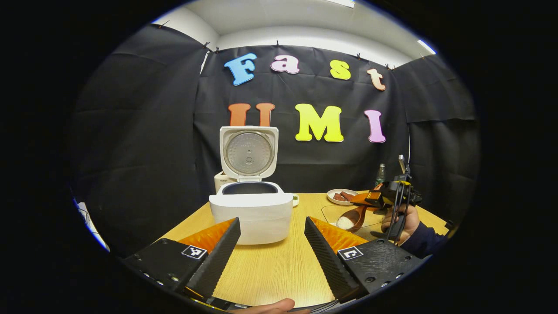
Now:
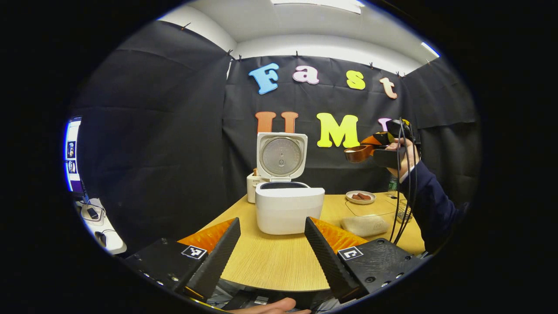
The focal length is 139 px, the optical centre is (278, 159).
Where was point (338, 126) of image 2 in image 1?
[319, 118]
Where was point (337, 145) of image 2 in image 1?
[318, 138]
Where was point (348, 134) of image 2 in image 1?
[331, 127]
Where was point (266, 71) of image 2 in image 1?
[242, 62]
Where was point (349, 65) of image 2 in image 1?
[334, 55]
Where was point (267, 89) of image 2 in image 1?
[242, 80]
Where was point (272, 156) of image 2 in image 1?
[238, 153]
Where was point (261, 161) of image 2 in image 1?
[226, 159]
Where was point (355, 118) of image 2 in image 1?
[339, 110]
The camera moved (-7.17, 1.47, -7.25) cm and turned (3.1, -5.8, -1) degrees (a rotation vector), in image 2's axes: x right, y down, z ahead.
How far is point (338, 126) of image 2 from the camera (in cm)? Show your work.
Match in image 1: (319, 118)
Lens distortion: too large to triangulate
Depth ~ 89.9 cm
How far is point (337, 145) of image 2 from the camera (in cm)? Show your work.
Match in image 1: (318, 138)
Lens distortion: small
Corrected for the turn = (318, 138) rotated by (-3.1, 5.8, 1) degrees = (334, 146)
Disparity in x = 334 - 337 = -3 px, too small to triangulate
Depth ~ 90.1 cm
